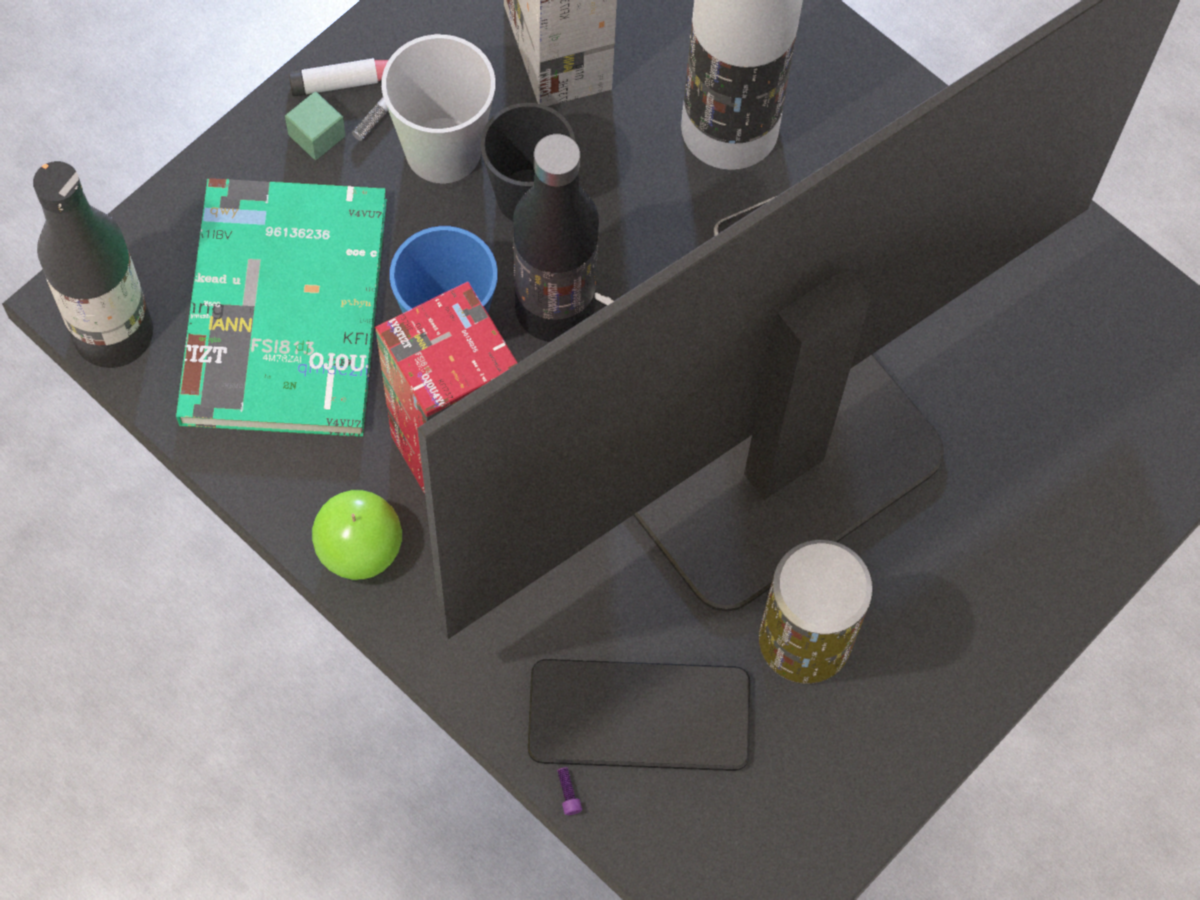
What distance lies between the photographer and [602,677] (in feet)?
5.58

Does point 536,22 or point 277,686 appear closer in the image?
point 536,22

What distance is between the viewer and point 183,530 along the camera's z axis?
8.813 feet

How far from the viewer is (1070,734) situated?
262.0 cm

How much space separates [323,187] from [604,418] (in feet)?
1.50

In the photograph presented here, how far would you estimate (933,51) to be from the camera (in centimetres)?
294.6

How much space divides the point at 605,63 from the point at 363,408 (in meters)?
0.33

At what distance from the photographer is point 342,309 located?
5.888ft

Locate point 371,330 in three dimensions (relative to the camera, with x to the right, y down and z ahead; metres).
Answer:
(-0.171, -0.089, 1.807)

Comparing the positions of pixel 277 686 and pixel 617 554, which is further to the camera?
pixel 277 686

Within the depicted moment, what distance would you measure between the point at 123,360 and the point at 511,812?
3.098 feet

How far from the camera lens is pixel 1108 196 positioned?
287.5 cm

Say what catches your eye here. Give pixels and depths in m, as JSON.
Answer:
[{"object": "bottle", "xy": [555, 244], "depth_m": 1.671}, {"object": "phone", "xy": [639, 715], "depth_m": 1.690}]

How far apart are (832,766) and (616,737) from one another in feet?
0.50

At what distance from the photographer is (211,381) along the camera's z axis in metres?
1.77

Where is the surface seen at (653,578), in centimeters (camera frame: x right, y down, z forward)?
(3.8, 9.2, 173.8)

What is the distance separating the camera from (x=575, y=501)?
156.7 cm

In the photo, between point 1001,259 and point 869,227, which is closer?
point 869,227
